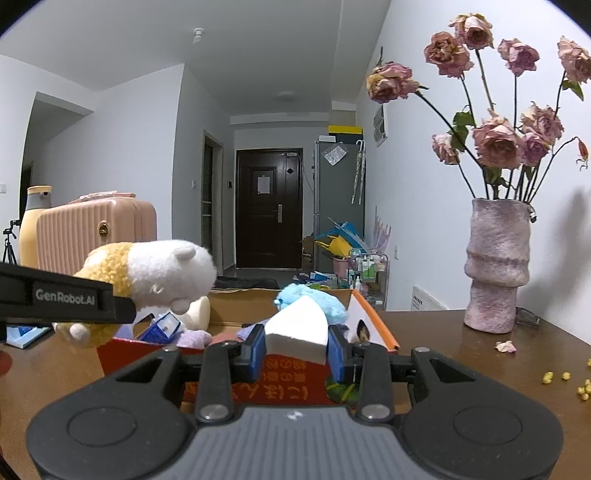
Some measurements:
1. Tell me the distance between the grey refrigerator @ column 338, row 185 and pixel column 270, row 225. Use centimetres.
Just about 211.6 cm.
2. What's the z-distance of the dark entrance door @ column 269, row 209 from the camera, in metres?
4.774 m from the camera.
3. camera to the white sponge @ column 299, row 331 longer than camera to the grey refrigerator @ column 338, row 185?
no
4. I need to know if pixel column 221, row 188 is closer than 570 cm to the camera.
yes
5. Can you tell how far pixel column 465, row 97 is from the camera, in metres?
It's about 0.747 m away.
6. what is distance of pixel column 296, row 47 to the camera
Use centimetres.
217.6 cm, roughly.
